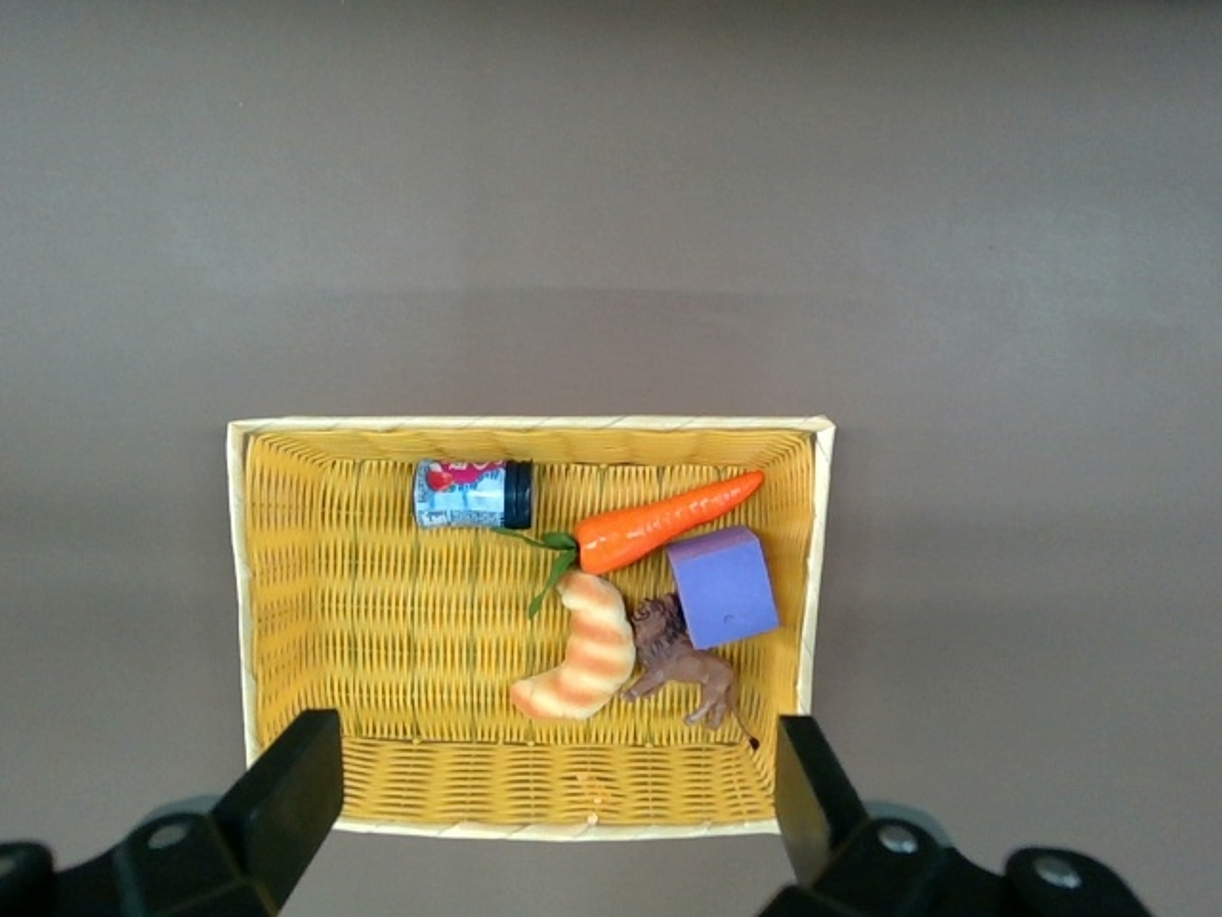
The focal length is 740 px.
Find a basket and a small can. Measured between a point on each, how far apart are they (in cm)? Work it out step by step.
Basket: pixel (388, 621), depth ≈ 55.2 cm
Small can: pixel (461, 495), depth ≈ 49.4 cm
Gap across the image ≈ 11.8 cm
Depth gap = 55.2 - 49.4 = 5.8 cm
Straight-line distance = √(gap across the image² + depth gap²) = √(11.8² + 5.8²) = 13.1 cm
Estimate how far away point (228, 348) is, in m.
0.529
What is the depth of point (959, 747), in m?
0.578
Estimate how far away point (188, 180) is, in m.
0.513
